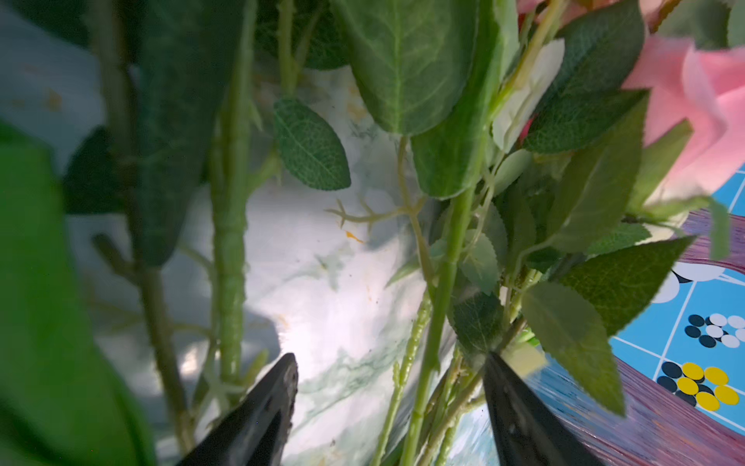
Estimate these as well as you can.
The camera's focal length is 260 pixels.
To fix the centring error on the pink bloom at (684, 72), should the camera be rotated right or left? Right.
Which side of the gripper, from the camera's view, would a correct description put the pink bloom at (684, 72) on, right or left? Right.
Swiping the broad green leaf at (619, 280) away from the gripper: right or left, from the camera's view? Right.
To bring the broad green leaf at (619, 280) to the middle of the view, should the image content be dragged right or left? Left.
